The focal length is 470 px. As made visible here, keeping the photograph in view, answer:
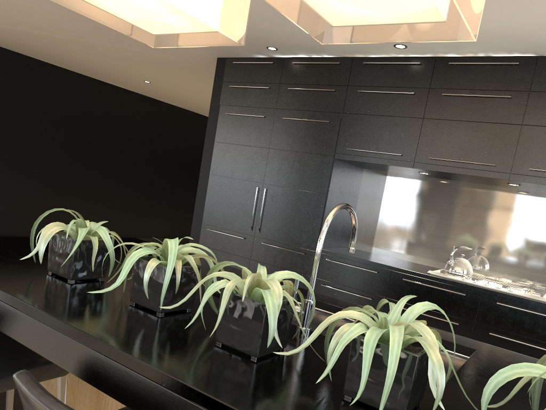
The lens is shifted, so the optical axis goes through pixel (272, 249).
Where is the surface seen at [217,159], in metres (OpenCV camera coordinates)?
(-0.58, -0.95, 4.93)

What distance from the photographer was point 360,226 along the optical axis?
4.80 m

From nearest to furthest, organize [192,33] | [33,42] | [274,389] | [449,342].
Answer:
[274,389]
[449,342]
[192,33]
[33,42]

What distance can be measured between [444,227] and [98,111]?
6001 mm

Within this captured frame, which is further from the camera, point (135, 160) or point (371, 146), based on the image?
point (135, 160)

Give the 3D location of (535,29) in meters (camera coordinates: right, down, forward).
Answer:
(1.62, -1.37, 2.91)

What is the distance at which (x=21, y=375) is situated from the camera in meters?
1.12

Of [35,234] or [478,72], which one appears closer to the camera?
[478,72]

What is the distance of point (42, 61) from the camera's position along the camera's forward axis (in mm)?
6861

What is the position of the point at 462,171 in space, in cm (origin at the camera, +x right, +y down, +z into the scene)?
(145, -61, 361)

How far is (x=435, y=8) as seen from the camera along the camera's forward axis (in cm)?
134

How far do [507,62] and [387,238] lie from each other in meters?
1.84

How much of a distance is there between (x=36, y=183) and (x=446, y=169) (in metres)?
6.08

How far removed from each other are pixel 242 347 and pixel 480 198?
362 centimetres

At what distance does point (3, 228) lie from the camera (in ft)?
22.7

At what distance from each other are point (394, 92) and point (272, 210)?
152cm

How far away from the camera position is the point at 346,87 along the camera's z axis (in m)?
4.12

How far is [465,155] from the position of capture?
359cm

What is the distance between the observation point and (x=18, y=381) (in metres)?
1.11

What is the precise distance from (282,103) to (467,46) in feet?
5.59

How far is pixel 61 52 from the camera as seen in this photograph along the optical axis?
607 cm

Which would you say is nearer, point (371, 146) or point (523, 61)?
point (523, 61)

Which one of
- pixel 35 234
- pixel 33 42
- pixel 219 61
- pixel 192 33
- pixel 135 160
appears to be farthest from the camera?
pixel 135 160
